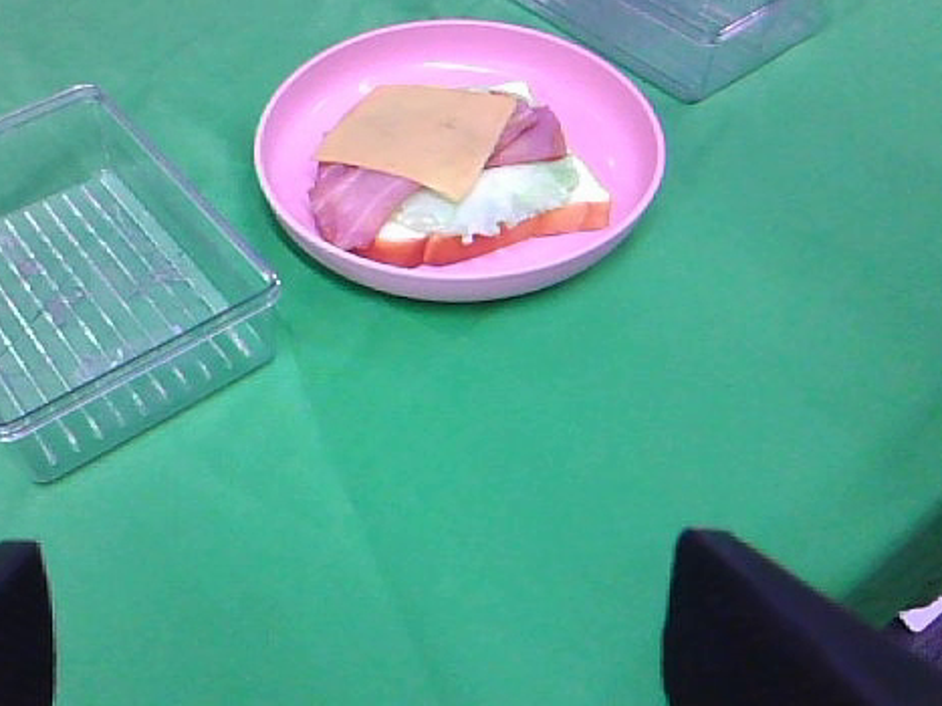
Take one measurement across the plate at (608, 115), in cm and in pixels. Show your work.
Physical size ~ 20.6 cm
Edges: (255, 159), (664, 159)
Size in the image = 664 - 255 = 409 px
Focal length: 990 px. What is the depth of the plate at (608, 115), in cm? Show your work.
Distance from the camera = focal length * physical size / size in the image = 990 * 20.6 / 409 = 49.9 cm
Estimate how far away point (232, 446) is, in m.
0.43
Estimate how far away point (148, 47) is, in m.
0.63
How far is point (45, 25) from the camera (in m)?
0.65
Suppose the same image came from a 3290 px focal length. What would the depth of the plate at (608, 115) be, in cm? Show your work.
Distance from the camera = focal length * physical size / size in the image = 3290 * 20.6 / 409 = 165.7 cm
